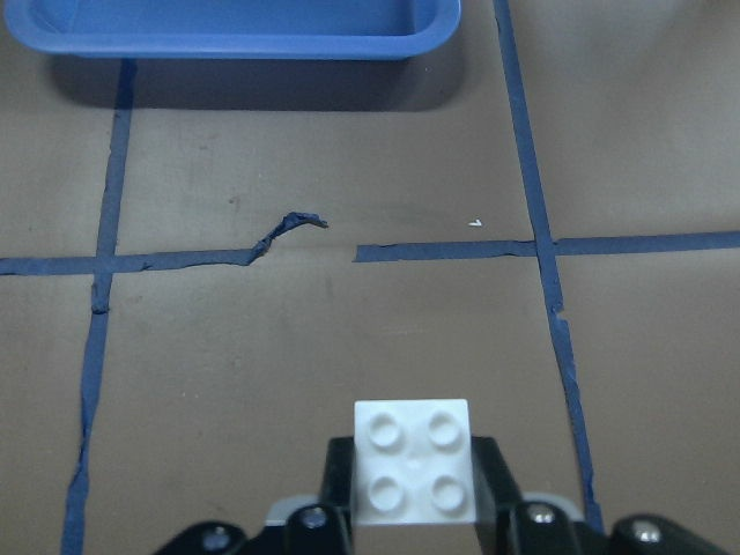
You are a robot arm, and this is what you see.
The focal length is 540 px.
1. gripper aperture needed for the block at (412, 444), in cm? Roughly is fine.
3
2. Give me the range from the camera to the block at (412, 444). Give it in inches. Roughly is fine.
6
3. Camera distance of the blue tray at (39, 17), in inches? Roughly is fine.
12
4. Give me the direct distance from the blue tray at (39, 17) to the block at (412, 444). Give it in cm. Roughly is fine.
33
